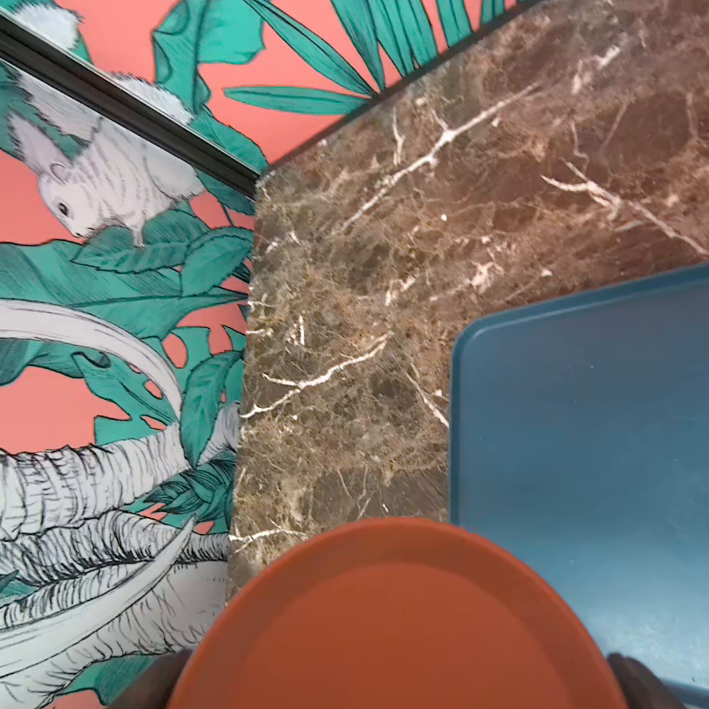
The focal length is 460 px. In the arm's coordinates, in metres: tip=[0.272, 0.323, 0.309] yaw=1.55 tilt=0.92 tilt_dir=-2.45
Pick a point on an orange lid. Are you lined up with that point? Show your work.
Orange lid: pixel (398, 674)
Spot straight below the gripper: (397, 670)
Gap right in the picture ~ 0.013 m
Gap up in the picture ~ 0.005 m
Picture right, in the arm's axes = (cos(yaw), sin(yaw)) = (cos(1.55), sin(1.55)) = (0.021, 1.000)
Picture up, in the arm's axes = (-sin(yaw), cos(yaw)) = (-1.000, 0.021)
Move = gap right * picture right + gap up * picture up = 0.013 * (0.021, 1.000) + 0.005 * (-1.000, 0.021) = (-0.005, 0.013) m
Goal = tip + move = (0.272, 0.323) + (-0.005, 0.013) = (0.267, 0.336) m
Distance to move = sqrt((-0.005)**2 + 0.013**2) = 0.014 m
Lined up (within 0.02 m)? 0.014 < 0.02, so yes
